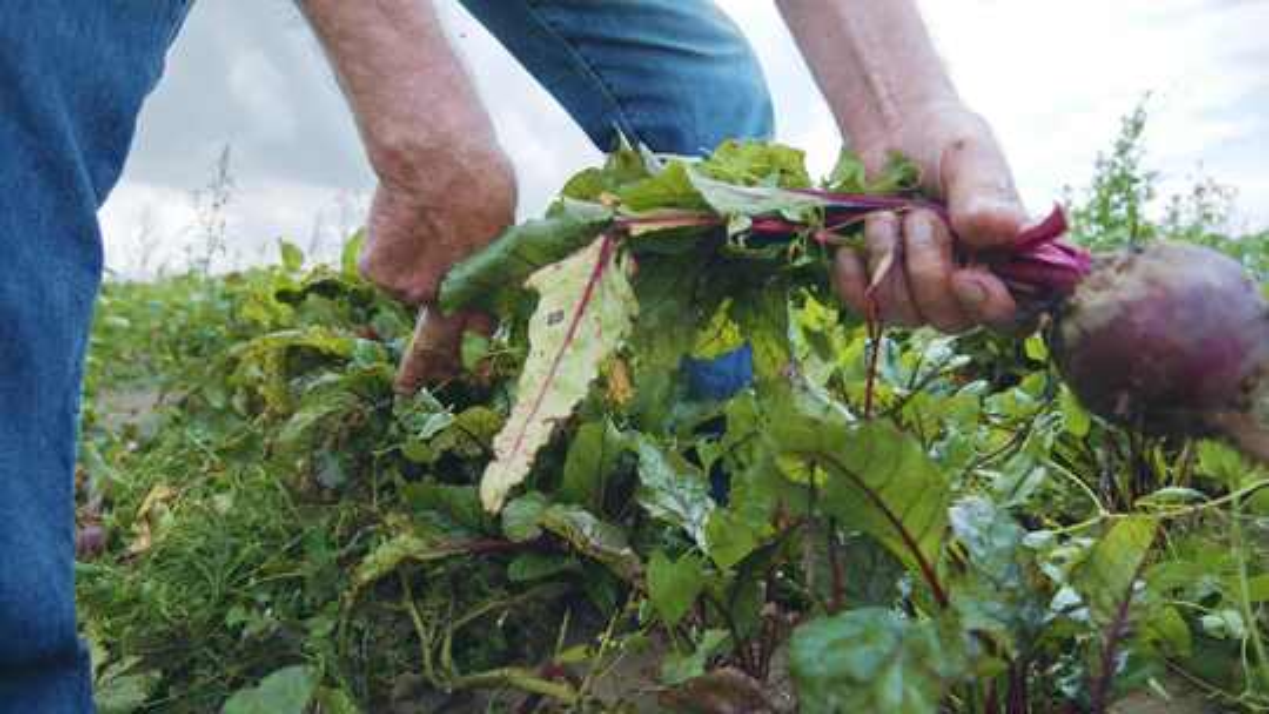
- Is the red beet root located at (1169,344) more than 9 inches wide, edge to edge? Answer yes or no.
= no
